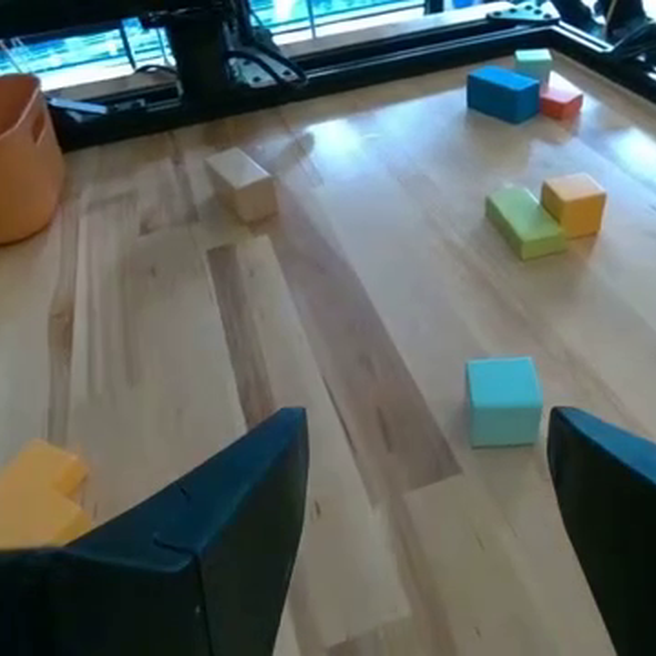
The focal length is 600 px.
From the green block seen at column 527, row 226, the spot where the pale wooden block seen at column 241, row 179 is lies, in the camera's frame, 19 cm left, 4 cm up and 4 cm forward.
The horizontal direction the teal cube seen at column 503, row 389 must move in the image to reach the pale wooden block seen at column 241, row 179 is left.
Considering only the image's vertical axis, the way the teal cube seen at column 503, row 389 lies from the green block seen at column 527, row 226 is down.
